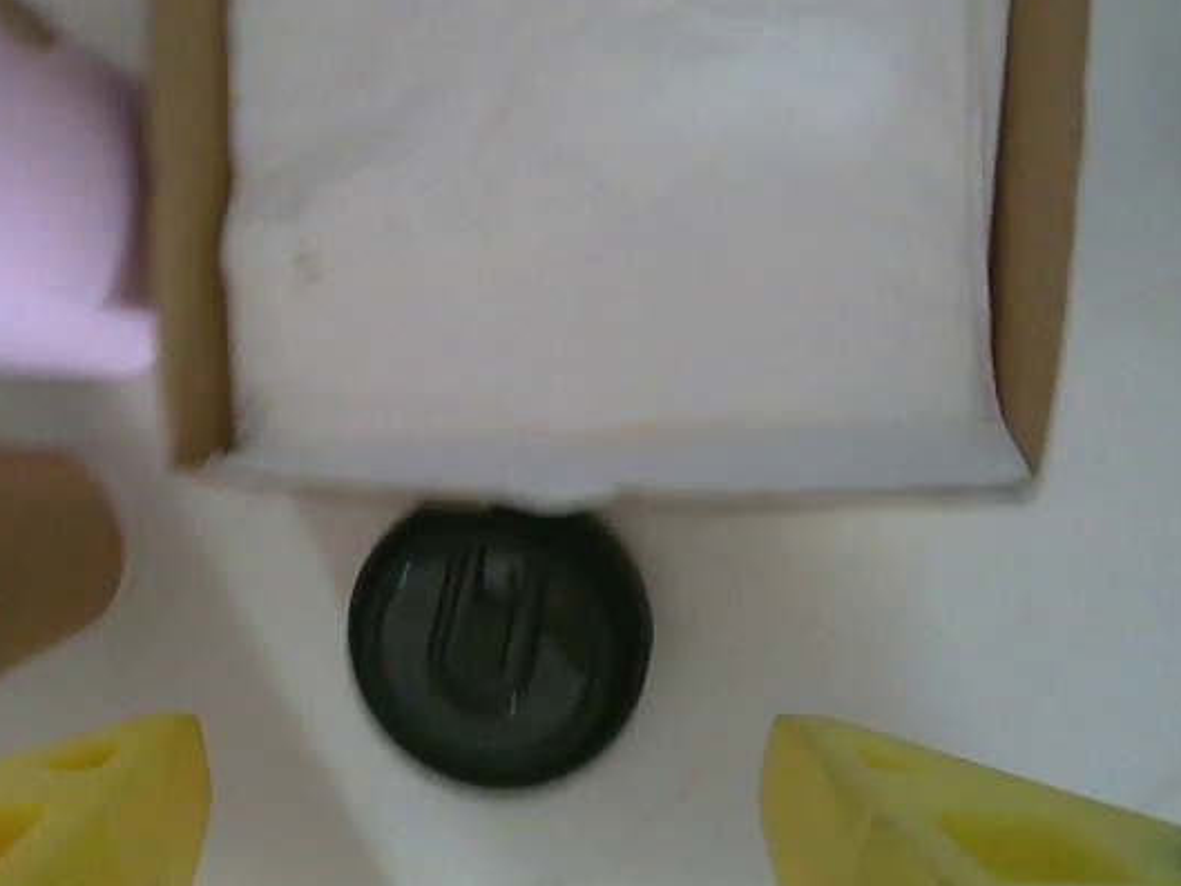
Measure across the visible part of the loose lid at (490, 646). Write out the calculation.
Actual span ≈ 8.5 cm
Opposite edges: (349, 637), (647, 658)
Span in pixels = √((647 − 349)² + (658 − 637)²) = 299 px
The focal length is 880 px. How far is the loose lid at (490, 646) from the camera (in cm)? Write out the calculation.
Distance from the camera = focal length × actual span ÷ span in pixels = 880 × 8.5 ÷ 299 = 25.0 cm
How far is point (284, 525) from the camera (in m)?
0.287
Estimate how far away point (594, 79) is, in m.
0.232
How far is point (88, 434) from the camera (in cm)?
30.3
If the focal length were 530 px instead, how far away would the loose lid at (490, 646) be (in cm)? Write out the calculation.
Distance from the camera = focal length × actual span ÷ span in pixels = 530 × 8.5 ÷ 299 = 15.1 cm
